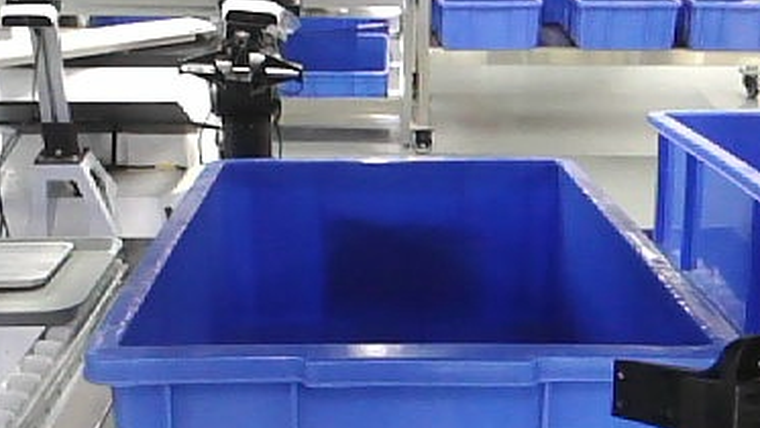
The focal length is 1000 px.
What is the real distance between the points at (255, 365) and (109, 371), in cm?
7.6
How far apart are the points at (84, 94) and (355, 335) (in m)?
1.012
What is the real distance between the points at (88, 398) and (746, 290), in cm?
60.0
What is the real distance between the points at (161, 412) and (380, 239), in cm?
46.9
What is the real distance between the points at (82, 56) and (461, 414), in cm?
143.1
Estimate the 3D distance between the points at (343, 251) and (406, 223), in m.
0.068
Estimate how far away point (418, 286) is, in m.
0.997
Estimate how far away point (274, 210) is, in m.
0.974
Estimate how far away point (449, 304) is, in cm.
100.1
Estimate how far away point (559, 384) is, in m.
0.526
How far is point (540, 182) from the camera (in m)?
0.972
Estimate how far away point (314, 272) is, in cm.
99.2
